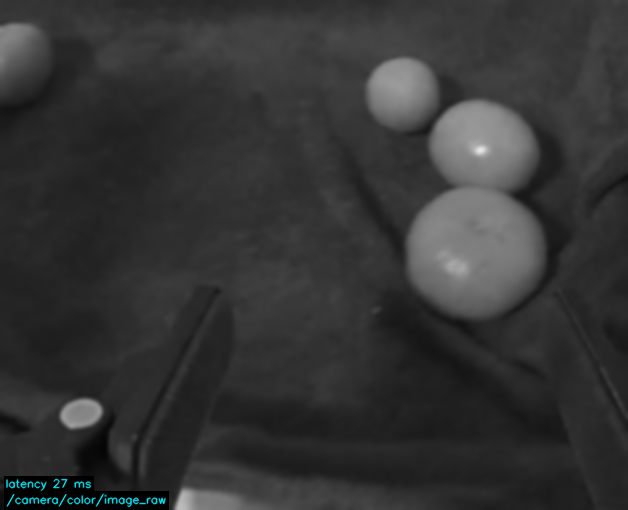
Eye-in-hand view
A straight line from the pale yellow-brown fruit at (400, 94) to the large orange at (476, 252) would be 70 mm long.
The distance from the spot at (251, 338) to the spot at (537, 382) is 86 mm.
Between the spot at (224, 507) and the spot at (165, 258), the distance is 84 mm.
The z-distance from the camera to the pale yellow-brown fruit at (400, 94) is 196 mm.
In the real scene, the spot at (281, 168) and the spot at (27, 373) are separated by 116 mm, point to point.
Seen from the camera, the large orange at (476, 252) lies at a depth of 156 mm.
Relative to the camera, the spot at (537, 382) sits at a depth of 156 mm.
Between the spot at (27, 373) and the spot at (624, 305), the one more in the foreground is the spot at (624, 305).
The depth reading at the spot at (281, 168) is 207 mm.
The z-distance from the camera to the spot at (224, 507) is 160 mm.
